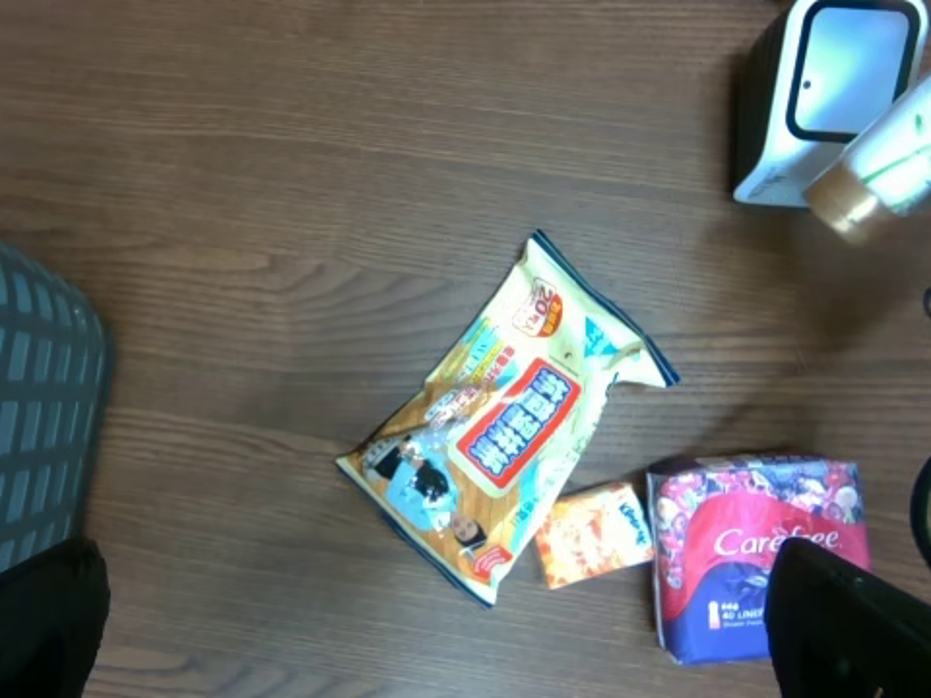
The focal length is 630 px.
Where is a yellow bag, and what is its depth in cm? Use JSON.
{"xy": [464, 466], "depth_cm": 40.8}
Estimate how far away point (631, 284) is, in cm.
46.0
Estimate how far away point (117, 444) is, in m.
0.443
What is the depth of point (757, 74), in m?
0.439
